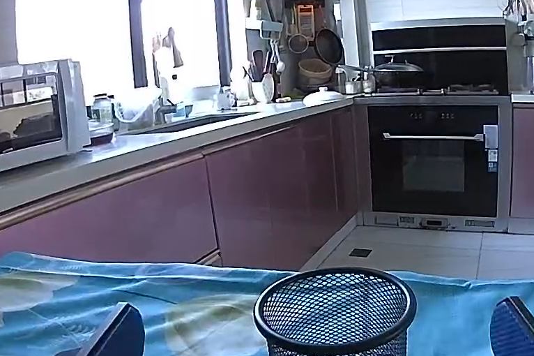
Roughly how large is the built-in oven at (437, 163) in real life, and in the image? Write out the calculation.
Actual size ~ 75.5 cm
Opposite edges: (436, 228), (439, 95)
Apparent size = sqrt((439 - 436)**2 + (228 - 95)**2) = 133 px
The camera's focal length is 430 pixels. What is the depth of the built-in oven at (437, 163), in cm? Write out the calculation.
Distance = focal length * actual size / apparent size = 430 * 75.5 / 133 = 244.1 cm
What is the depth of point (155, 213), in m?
1.031
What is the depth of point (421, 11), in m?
2.585
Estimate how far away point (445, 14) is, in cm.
252.5
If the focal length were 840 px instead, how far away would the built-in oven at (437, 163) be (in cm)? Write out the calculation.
Distance = focal length * actual size / apparent size = 840 * 75.5 / 133 = 476.8 cm
